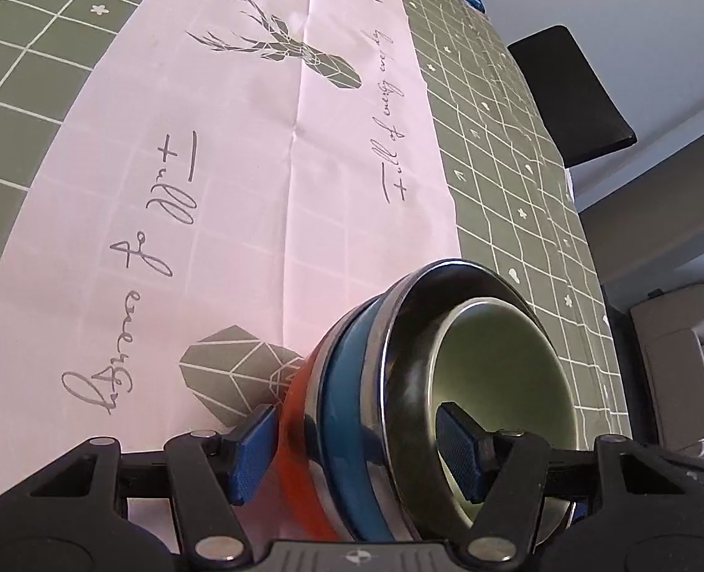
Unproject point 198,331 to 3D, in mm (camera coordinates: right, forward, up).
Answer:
(-71, 205, -20)

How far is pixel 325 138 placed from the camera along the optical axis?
327 millimetres

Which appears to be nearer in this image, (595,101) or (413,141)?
(413,141)

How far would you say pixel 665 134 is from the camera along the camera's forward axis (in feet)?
4.078

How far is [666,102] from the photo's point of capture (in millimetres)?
1147

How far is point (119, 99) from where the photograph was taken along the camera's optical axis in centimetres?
23.2

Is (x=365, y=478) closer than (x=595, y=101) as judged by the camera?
Yes

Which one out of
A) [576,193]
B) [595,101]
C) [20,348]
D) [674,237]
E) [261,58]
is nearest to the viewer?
[20,348]

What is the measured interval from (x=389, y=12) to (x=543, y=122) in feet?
1.175

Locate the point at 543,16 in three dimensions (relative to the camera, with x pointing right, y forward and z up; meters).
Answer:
(0.486, 0.971, 0.697)

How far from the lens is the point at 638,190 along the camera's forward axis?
235.1 cm

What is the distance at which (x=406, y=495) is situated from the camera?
0.115m

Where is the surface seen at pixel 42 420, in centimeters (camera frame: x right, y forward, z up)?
(-12.0, 14.5, -5.1)

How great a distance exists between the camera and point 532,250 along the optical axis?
0.458 meters

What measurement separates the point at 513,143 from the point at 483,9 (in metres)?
0.555

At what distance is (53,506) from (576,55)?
0.997m

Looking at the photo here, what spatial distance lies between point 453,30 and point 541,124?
214mm

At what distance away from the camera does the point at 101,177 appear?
207mm

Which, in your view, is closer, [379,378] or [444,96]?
[379,378]

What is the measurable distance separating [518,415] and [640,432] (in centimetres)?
260.7

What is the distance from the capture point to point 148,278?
0.661 ft

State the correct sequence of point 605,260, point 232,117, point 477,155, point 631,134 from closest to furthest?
point 232,117 < point 477,155 < point 631,134 < point 605,260

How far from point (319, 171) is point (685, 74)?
4.591 ft
